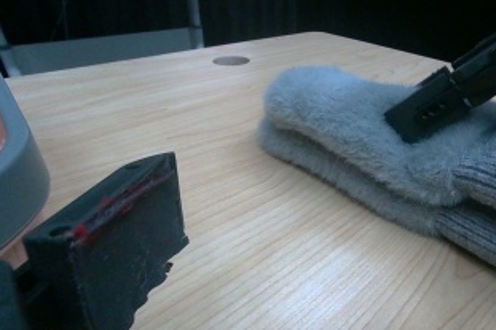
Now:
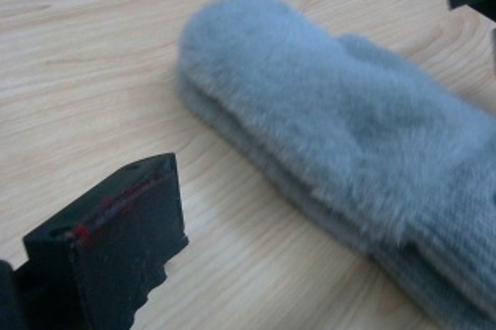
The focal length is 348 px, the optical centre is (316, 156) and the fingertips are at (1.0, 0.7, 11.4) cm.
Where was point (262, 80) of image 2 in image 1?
[329, 101]
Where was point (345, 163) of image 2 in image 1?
[402, 150]
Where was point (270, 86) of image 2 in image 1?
[335, 104]
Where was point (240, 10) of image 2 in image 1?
[307, 71]
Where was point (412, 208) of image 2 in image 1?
[455, 159]
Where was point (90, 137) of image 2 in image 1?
[201, 176]
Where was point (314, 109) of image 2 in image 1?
[371, 114]
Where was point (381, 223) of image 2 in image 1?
[434, 180]
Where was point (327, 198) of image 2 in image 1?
[389, 176]
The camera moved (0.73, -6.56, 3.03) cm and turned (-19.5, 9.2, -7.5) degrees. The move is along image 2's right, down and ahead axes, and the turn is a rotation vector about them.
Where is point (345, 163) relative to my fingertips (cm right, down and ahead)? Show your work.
In image 1: (402, 150)
Lens distortion: small
Corrected for the turn = (402, 150) rotated by (19.5, -9.2, 7.5) degrees = (356, 36)
Shift in y = 36 - 163 = -127 px
Pixels from centre = 36 - 156 = -120 px
Depth = (focal length × move down - pixels from centre × move ahead) / shift = (348 × (-6.56) - (-120) × 3.03) / (-127) = (-2282.88 - (-363.6)) / (-127) = -1919.28 / (-127) = 15.1 cm
Right of the camera = (x - centre x) × depth / focal length = (345 - 316) × 15.1 / 348 = 1.3 cm
Down from the camera = (y - centre y) × depth / focal length = (163 - 156) × 15.1 / 348 = 0.3 cm
Offset = (right, down, depth) - fingertips = (1.3, 0.3, 15.1) - (1.0, 0.7, 11.4) = (0.3, -0.4, 3.7) cm
Would closing now pinch that exact spot? no
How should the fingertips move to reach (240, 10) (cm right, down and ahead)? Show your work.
In image 1: (307, 71)
Lens distortion: small
Corrected for the turn = (307, 71) rotated by (19.5, -9.2, 7.5) degrees = (266, -79)
Shift in y = -79 - 10 = -89 px
Pixels from centre = -79 - 156 = -235 px
Depth = (focal length × move down - pixels from centre × move ahead) / shift = (348 × (-6.56) - (-235) × 3.03) / (-89) = (-2282.88 - (-712.05)) / (-89) = -1570.83 / (-89) = 17.6 cm
Right of the camera = (x - centre x) × depth / focal length = (240 - 316) × 17.6 / 348 = -3.8 cm
Down from the camera = (y - centre y) × depth / focal length = (10 - 156) × 17.6 / 348 = -7.4 cm
Offset = (right, down, depth) - fingertips = (-3.8, -7.4, 17.6) - (1.0, 0.7, 11.4) = (-4.8, -8.1, 6.2) cm
Would closing now pinch that exact spot? no
